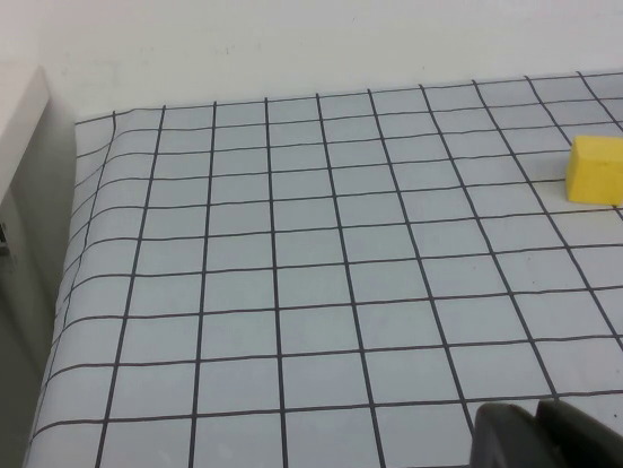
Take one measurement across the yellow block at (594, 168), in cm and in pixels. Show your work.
Physical size ≈ 5.3 cm
Edges: (594, 136), (594, 204)
Size in pixels = 204 − 136 = 68 px
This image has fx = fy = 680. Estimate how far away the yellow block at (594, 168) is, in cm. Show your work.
Distance = focal length × physical size ÷ size in pixels = 680 × 5.3 ÷ 68 = 53.0 cm
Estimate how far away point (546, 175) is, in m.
0.574
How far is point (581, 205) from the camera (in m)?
0.541
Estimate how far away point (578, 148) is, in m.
0.535
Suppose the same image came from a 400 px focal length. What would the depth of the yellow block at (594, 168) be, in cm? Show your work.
Distance = focal length × physical size ÷ size in pixels = 400 × 5.3 ÷ 68 = 31.2 cm
